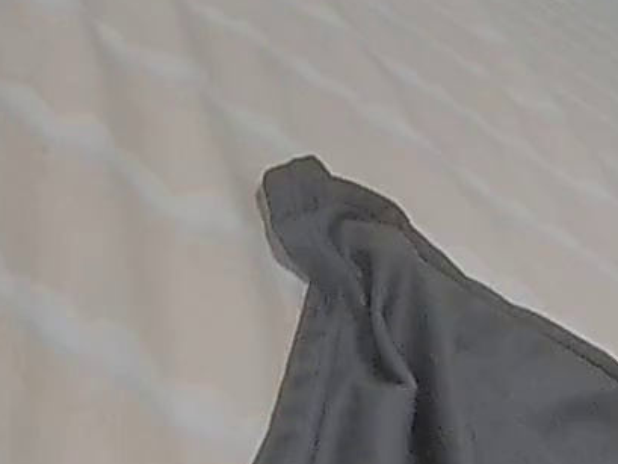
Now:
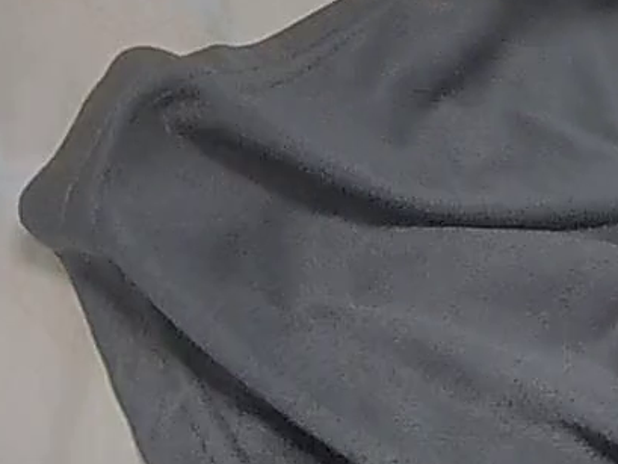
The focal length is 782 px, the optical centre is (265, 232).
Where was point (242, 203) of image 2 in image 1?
out of view
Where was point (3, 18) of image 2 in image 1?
out of view
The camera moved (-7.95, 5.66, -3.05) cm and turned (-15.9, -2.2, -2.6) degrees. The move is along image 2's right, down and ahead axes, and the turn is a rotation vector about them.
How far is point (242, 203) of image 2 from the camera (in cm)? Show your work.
In image 1: out of view, so can't triangulate
Depth: about 17.4 cm
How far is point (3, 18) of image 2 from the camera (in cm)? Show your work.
In image 1: out of view, so can't triangulate
Depth: about 17.6 cm
